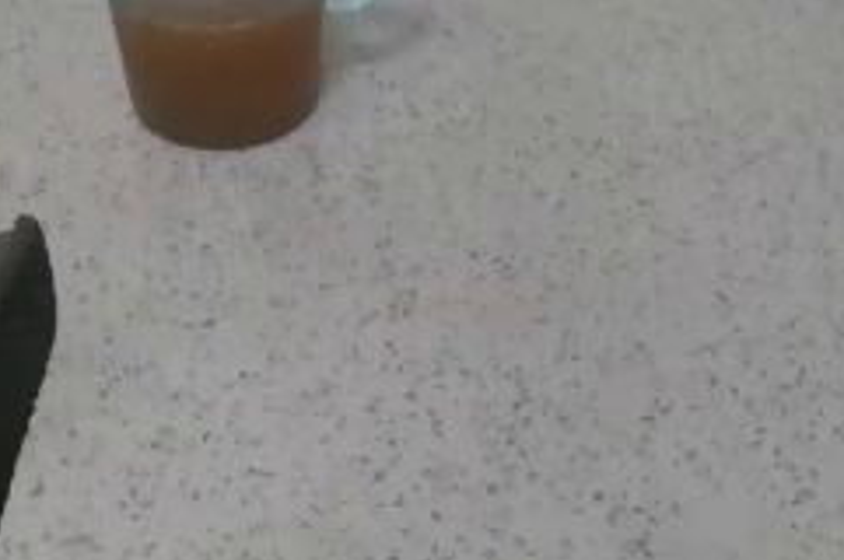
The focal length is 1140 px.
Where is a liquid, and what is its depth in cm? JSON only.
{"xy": [222, 15], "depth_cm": 37.2}
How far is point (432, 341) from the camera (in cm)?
35.2
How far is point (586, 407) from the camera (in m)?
0.34
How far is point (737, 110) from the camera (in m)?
0.44
